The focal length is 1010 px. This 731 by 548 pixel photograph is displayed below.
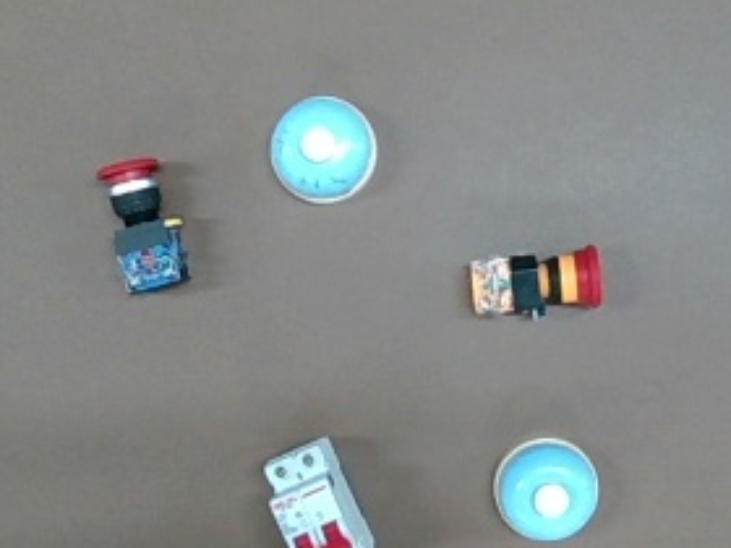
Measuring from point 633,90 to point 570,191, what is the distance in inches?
2.87

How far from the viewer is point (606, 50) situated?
2.017ft

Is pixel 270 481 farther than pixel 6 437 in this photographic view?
No

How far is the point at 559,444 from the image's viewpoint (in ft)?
1.980

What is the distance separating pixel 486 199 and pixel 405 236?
5.5cm

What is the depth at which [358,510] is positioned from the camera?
606 millimetres

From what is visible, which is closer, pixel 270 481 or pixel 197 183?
pixel 270 481

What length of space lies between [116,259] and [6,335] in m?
0.085

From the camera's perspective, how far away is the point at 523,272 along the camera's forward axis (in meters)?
0.592

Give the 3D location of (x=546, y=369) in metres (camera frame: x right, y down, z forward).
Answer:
(0.113, 0.059, 0.619)

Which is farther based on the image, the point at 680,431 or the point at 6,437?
the point at 6,437

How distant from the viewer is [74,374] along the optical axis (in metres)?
0.647

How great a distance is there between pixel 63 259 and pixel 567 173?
1.042ft

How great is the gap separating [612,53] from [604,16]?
0.023m

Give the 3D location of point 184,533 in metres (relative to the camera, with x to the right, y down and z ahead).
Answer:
(-0.114, 0.164, 0.641)

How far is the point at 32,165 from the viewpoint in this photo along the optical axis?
2.127 ft

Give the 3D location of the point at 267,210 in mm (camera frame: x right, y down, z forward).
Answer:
(-59, -39, 635)

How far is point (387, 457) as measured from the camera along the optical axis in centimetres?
62.9

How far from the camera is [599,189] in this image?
0.616 meters

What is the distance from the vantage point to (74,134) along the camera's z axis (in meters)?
0.646

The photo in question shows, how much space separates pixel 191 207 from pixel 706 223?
31.8 cm
